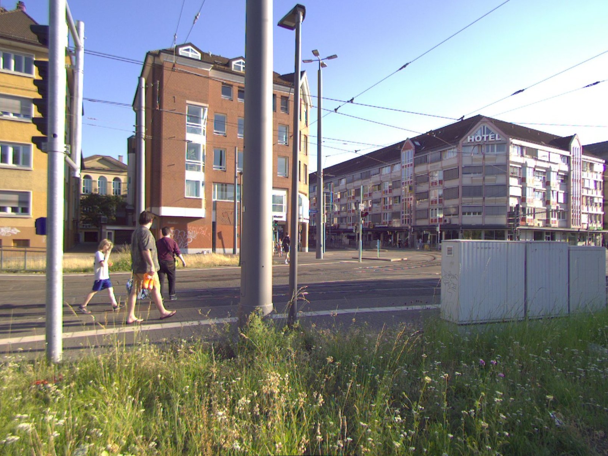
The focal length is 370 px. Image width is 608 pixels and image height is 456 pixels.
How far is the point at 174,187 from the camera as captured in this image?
108ft

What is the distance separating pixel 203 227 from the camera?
3514 cm

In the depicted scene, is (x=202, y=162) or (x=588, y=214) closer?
(x=202, y=162)

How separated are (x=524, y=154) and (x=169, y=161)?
5368cm

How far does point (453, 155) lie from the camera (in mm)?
59073

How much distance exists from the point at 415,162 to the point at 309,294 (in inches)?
2484

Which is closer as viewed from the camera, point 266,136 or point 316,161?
point 266,136

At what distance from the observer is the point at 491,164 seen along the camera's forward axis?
186ft

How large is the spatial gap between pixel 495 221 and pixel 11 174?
2292 inches

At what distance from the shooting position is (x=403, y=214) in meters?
69.4

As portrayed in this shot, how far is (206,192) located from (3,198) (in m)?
15.0

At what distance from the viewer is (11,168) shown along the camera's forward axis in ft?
88.7

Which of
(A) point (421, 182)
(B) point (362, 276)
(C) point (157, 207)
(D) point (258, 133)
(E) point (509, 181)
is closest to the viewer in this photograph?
(D) point (258, 133)

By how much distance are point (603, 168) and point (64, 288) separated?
92778 mm

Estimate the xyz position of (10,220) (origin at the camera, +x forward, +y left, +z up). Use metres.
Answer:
(26.90, 21.04, 0.51)

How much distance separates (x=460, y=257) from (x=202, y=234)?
106ft

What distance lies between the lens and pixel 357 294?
358 inches

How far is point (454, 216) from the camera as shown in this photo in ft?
194

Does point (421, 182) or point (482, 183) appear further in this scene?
point (421, 182)

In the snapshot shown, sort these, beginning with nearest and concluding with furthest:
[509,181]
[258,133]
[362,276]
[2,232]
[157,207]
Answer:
[258,133] → [362,276] → [2,232] → [157,207] → [509,181]

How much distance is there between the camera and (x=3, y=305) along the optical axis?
736 centimetres

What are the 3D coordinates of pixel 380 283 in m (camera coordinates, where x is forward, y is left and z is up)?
(11.07, -2.26, -1.59)

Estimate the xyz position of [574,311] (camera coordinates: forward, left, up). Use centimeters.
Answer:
(533, -387, -114)
